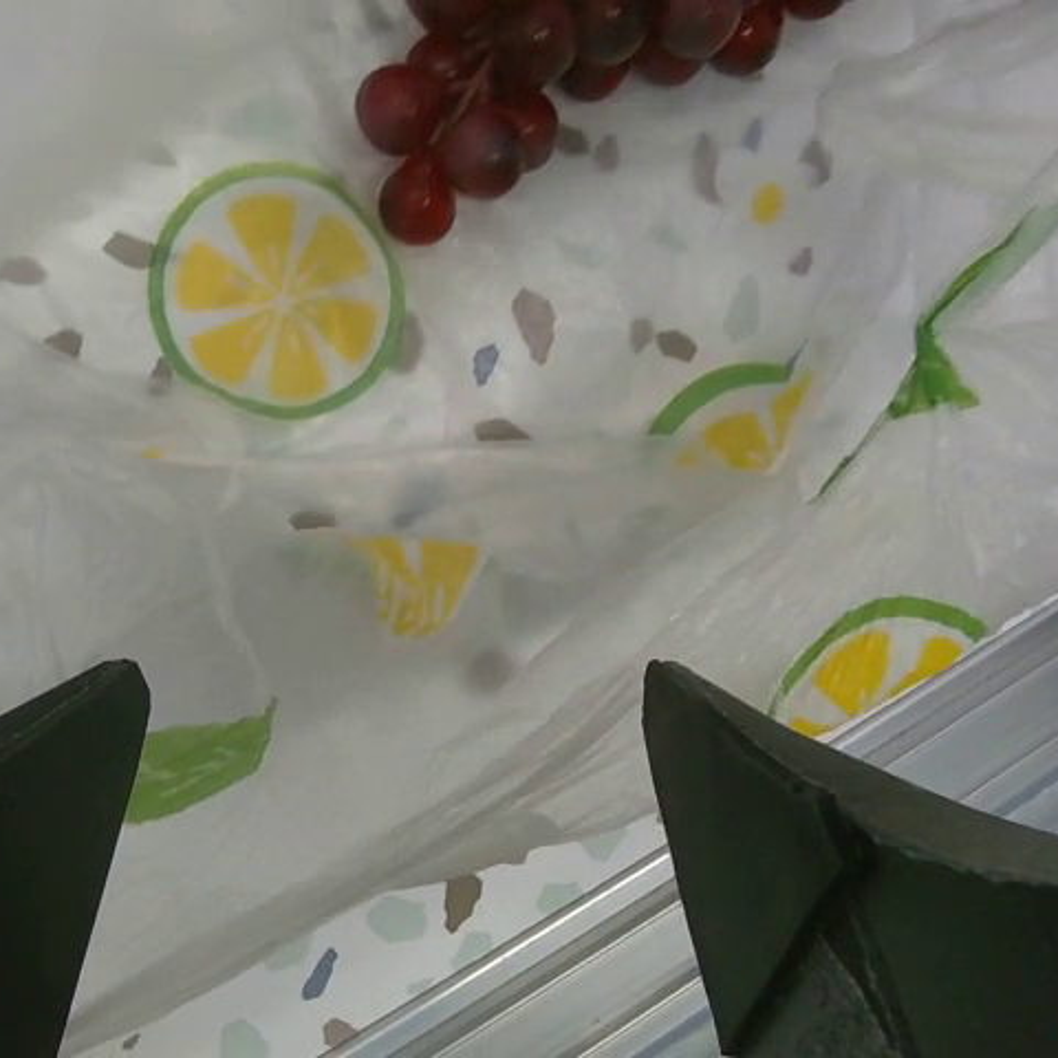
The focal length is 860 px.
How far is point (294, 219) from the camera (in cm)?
22.1
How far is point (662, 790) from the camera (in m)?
0.137
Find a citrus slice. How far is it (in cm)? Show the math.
Pixel: (274, 281)
Edge pixels: (164, 231), (395, 347)
Size in pixels = √((395 − 164)² + (347 − 231)²) = 258 px
Physical size ≈ 6.5 cm
Distance = focal length × physical size ÷ size in pixels = 860 × 6.5 ÷ 258 = 21.7 cm
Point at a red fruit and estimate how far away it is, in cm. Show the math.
Pixel: (415, 197)
Edge pixels: (390, 175), (446, 231)
Size in pixels = √((446 − 390)² + (231 − 175)²) = 79 px
Physical size ≈ 1.9 cm
Distance = focal length × physical size ÷ size in pixels = 860 × 1.9 ÷ 79 = 20.7 cm
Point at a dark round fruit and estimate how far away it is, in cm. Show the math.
Pixel: (479, 153)
Edge pixels: (452, 126), (512, 185)
Size in pixels = √((512 − 452)² + (185 − 126)²) = 84 px
Physical size ≈ 2.0 cm
Distance = focal length × physical size ÷ size in pixels = 860 × 2.0 ÷ 84 = 20.5 cm
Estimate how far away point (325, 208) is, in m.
0.222
